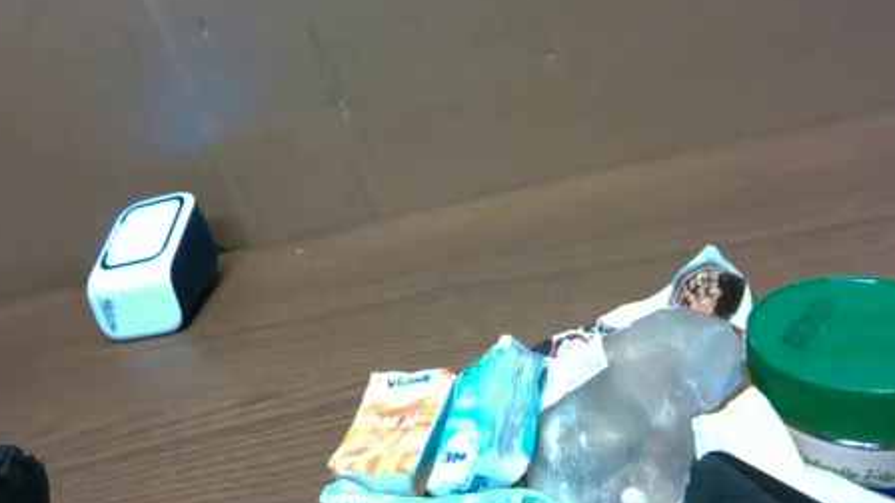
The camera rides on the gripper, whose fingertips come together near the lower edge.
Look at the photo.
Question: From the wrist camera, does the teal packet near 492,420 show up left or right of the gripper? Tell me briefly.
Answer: My answer: right.

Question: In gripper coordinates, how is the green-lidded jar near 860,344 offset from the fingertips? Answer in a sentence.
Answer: Move the gripper 163 mm to the right, 50 mm down and 114 mm forward.

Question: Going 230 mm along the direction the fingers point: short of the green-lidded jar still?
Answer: no

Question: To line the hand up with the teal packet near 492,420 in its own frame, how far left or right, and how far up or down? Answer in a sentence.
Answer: The alignment correction needed for the teal packet near 492,420 in the gripper's own frame is 52 mm to the right and 129 mm down.

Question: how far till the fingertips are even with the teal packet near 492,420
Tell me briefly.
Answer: 170 mm from the fingertips.

